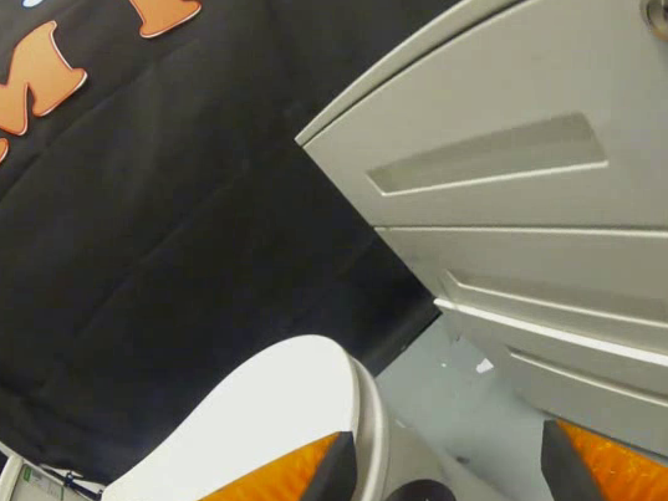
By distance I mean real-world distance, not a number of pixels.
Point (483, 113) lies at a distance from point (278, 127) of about 0.924 m.
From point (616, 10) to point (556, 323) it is 0.316 m.
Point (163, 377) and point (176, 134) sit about 0.735 m from each other.
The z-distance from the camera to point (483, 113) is 0.190 m.
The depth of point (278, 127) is 1.036 m.
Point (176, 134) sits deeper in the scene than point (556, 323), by 0.625 m.
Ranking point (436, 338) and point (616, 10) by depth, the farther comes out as point (436, 338).
